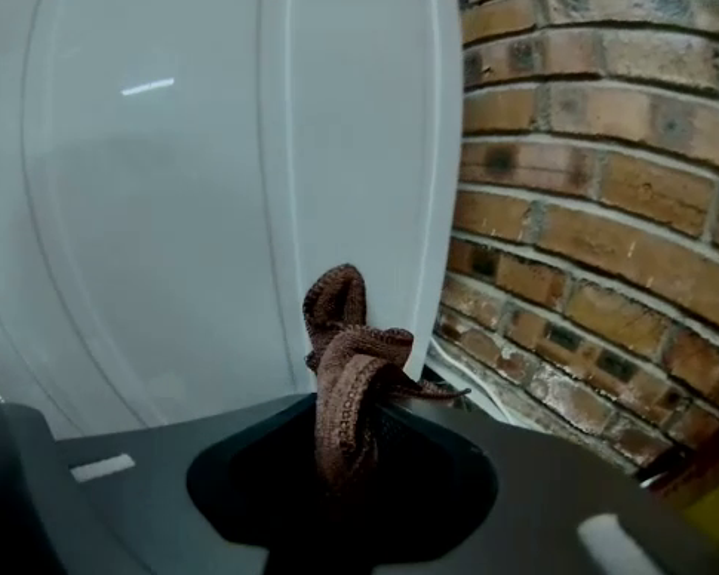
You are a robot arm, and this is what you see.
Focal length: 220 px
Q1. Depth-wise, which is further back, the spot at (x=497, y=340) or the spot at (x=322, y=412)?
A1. spot at (x=497, y=340)

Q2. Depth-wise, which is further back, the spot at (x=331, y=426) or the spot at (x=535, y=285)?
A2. spot at (x=535, y=285)

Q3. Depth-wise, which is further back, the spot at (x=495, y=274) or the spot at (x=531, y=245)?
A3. spot at (x=495, y=274)

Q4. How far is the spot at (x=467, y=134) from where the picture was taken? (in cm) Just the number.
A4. 23.7

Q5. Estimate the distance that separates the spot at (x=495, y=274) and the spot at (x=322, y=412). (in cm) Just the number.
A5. 27.1

